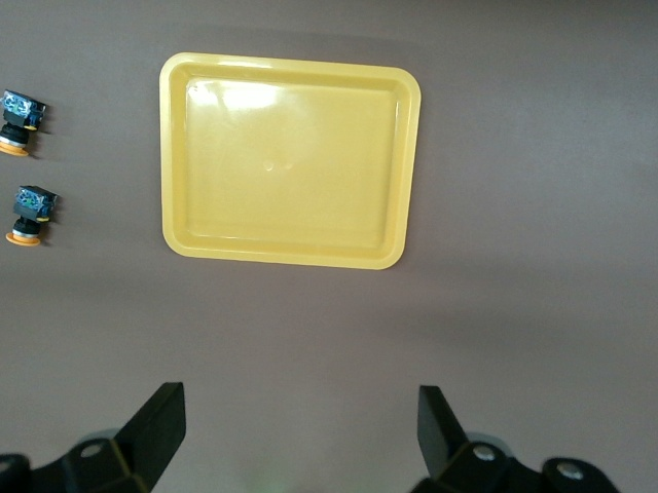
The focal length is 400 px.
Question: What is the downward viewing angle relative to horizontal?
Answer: 78°

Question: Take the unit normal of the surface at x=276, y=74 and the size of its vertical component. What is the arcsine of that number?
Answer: 23°

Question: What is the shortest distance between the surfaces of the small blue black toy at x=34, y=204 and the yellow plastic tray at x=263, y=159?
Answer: 160 mm

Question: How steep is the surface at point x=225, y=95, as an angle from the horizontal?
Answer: 1°

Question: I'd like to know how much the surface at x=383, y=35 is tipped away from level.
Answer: 0°

